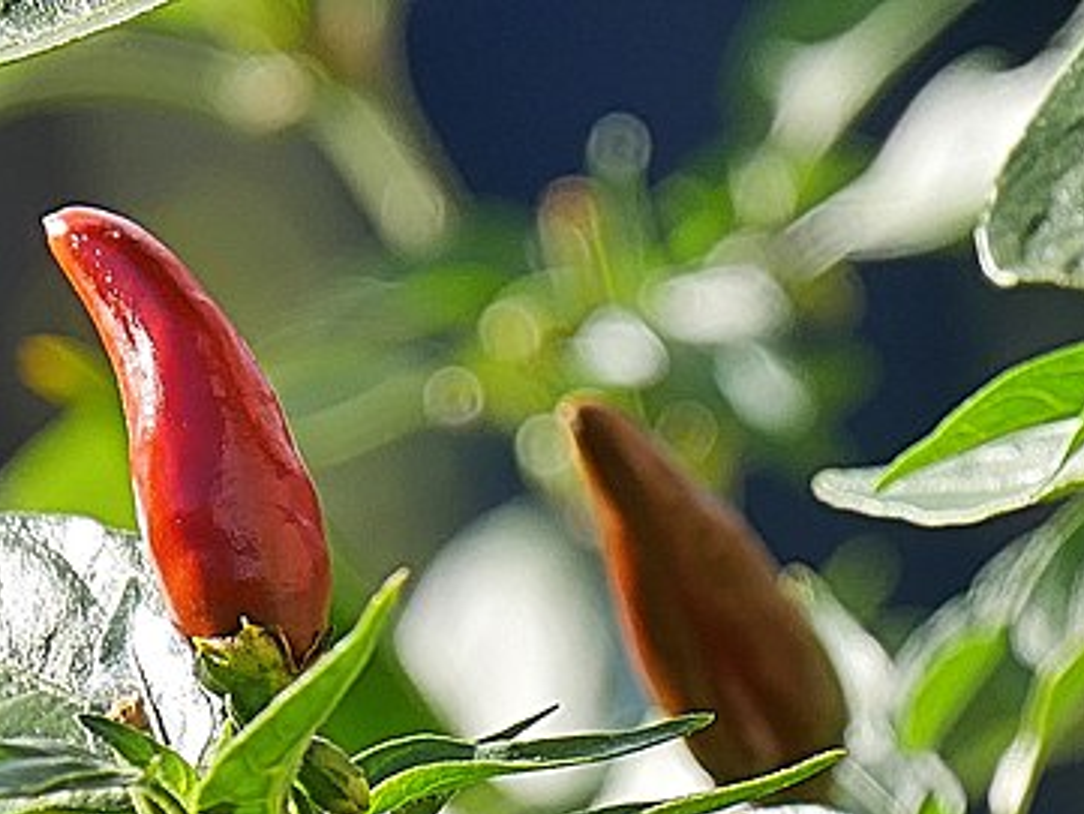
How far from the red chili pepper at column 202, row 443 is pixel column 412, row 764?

approximately 3.0 cm

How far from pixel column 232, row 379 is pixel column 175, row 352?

approximately 0.5 cm

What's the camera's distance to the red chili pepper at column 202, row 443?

approximately 32.9 cm

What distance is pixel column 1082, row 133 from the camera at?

approximately 32.9 cm

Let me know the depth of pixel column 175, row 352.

approximately 33.1 cm

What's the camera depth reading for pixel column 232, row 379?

approximately 33.2 cm

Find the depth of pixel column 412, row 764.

approximately 31.9 cm

